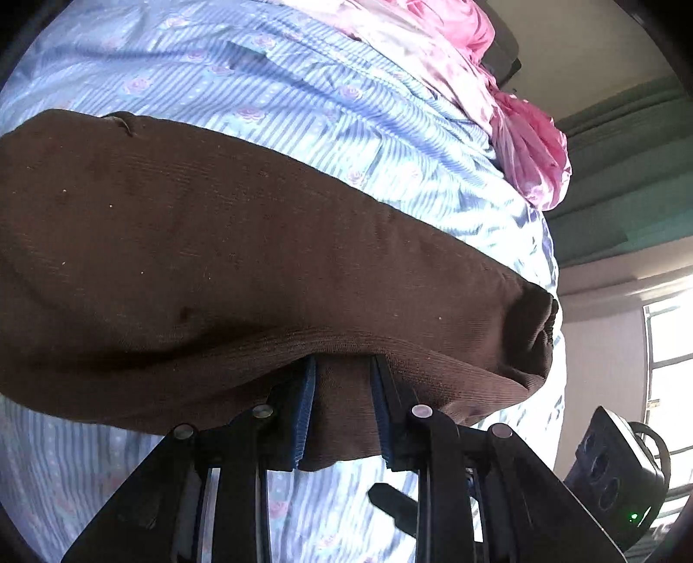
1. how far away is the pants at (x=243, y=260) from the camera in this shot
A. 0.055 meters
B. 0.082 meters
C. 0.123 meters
C. 0.123 meters
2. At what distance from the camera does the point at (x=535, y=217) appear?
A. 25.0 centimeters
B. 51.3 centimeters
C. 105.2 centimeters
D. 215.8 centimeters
B. 51.3 centimeters
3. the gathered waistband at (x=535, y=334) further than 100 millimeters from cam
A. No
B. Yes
B. Yes
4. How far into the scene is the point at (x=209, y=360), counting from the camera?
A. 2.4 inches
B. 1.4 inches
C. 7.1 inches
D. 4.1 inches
D. 4.1 inches
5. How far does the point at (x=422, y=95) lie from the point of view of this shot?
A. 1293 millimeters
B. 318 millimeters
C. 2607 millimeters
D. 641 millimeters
B. 318 millimeters
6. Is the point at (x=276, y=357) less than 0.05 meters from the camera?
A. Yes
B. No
B. No
